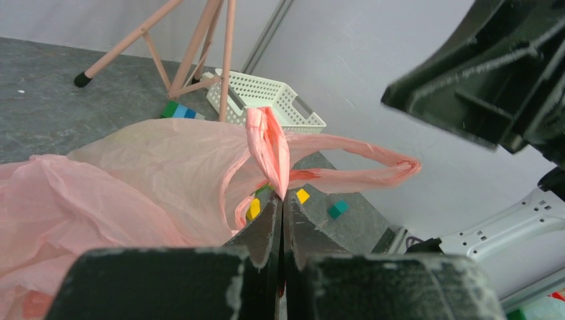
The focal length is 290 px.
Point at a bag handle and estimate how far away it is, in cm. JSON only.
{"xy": [270, 150], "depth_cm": 13.7}
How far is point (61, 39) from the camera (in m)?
0.564
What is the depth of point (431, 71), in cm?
18.5
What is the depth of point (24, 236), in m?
0.245
